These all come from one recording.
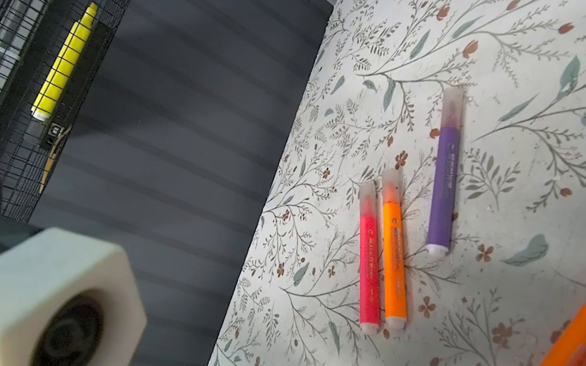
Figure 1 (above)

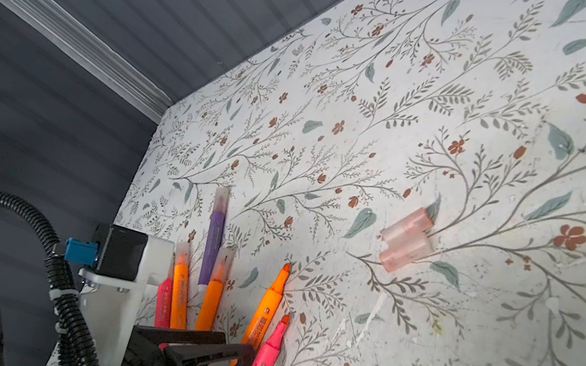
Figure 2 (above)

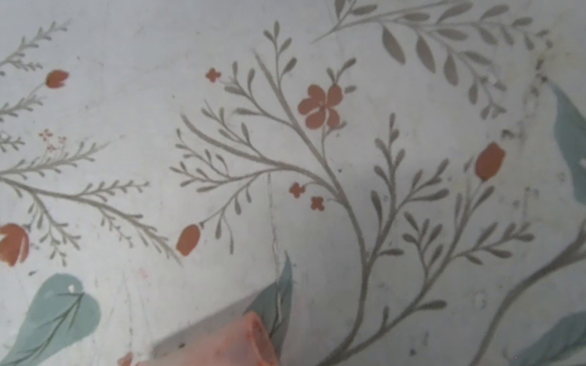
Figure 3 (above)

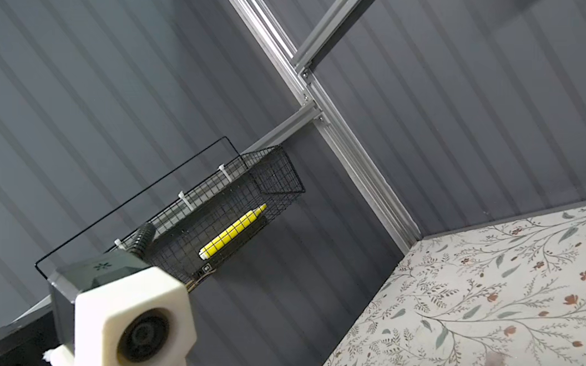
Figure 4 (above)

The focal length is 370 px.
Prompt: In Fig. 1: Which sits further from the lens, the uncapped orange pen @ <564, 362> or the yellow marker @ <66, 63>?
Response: The yellow marker

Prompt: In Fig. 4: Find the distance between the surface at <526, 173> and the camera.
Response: Approximately 60.1 cm

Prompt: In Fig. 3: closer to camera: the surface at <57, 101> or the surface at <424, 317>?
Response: The surface at <424, 317>

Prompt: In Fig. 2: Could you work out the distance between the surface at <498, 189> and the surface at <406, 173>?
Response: Approximately 7.8 cm

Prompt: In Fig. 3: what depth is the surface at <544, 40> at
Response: Approximately 10.0 cm

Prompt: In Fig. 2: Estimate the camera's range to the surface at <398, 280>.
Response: Approximately 26.2 cm

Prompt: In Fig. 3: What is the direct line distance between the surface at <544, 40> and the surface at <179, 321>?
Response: Approximately 12.3 cm

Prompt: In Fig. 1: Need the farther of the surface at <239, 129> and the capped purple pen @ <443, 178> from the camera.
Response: The surface at <239, 129>

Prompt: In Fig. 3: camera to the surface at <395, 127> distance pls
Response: Approximately 10.2 cm

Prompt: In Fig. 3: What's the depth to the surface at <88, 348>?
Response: Approximately 10.5 cm

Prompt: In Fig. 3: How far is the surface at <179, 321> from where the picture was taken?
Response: Approximately 10.2 cm

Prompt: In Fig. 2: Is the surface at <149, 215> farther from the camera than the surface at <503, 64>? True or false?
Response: True

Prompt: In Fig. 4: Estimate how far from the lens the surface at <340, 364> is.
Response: Approximately 61.9 cm

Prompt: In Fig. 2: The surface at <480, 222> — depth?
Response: Approximately 24.3 cm

